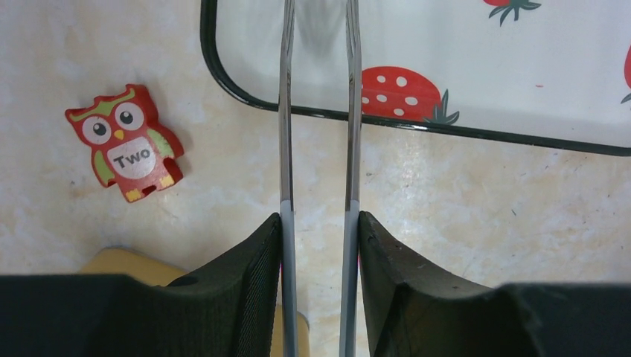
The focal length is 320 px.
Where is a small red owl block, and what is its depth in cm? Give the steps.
Location: (137, 146)
Opposite edges: (106, 96), (154, 190)
Size in pixels = sqrt((154 - 106)^2 + (190 - 96)^2) = 106 px
Physical size: about 6.6 cm
Distance = focal length * physical size / size in pixels = 320 * 6.6 / 106 = 19.9 cm
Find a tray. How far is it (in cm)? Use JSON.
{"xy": [495, 70], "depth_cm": 23.2}
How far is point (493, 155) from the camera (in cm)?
25.1
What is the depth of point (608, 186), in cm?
26.6
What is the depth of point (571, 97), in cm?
24.1
